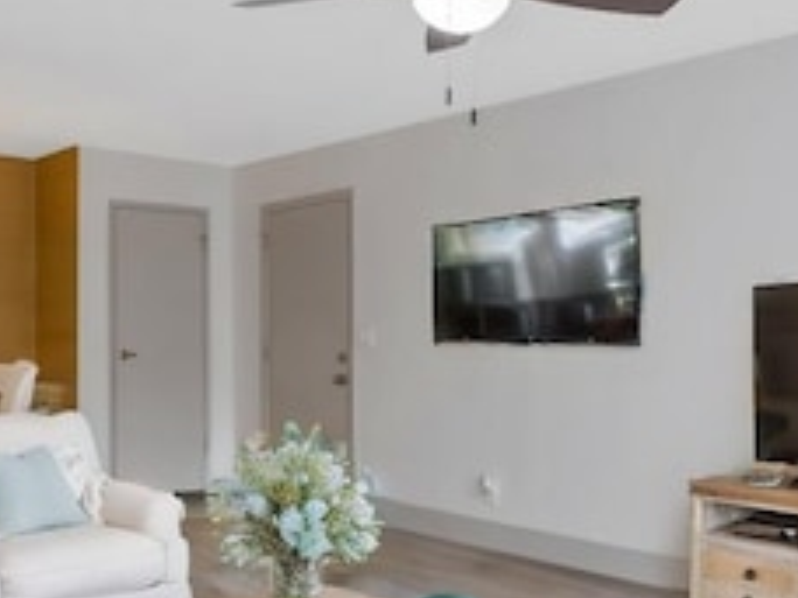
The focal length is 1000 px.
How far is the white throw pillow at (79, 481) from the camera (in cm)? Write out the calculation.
Edges: (60, 441), (101, 521)
Actual size ≈ 36.1 cm
Size in the image = √((101 - 60)² + (521 - 441)²) = 90 px
Distance = focal length × actual size / size in the image = 1000 × 36.1 / 90 = 401.1 cm
